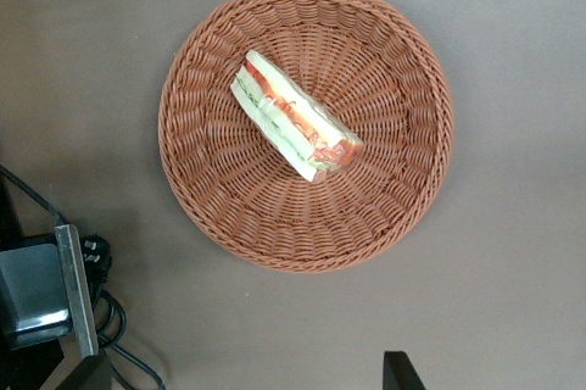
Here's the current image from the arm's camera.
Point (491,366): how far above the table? 0 centimetres
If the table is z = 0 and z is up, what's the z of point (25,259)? 7 centimetres
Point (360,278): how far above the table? 0 centimetres
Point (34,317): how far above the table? 8 centimetres
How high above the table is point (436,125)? 5 centimetres
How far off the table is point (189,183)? 5 centimetres
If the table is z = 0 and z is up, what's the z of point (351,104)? 2 centimetres
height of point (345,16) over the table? 4 centimetres
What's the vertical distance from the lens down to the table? 52 centimetres
